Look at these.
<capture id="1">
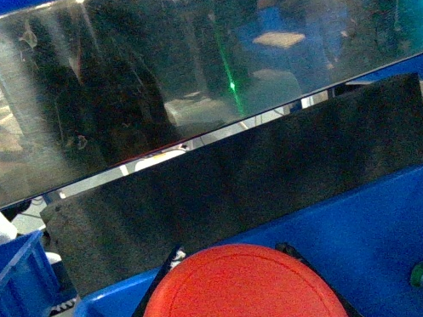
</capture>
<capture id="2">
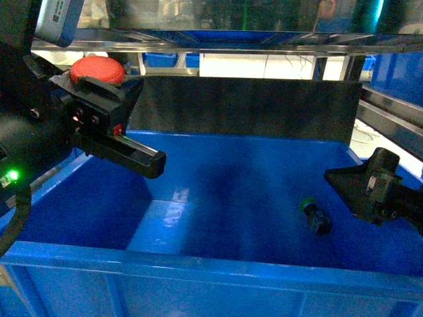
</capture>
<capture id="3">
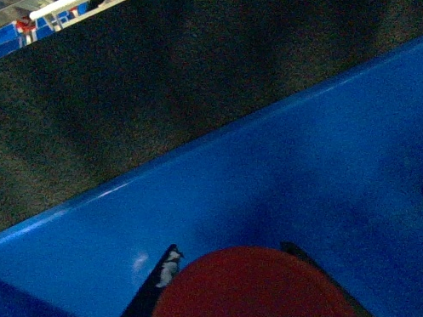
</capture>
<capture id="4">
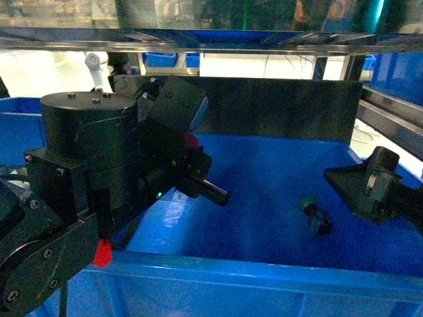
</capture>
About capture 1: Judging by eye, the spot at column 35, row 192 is 14.3 centimetres from the camera.
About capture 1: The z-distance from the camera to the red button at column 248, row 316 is 6.4 centimetres.
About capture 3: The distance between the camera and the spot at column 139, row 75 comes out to 22.1 centimetres.
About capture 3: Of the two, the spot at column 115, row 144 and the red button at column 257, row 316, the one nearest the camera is the red button at column 257, row 316.
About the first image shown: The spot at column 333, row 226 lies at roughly 41.7 centimetres from the camera.
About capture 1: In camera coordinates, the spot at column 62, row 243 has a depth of 36.7 centimetres.
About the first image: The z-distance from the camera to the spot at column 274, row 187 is 41.5 centimetres.
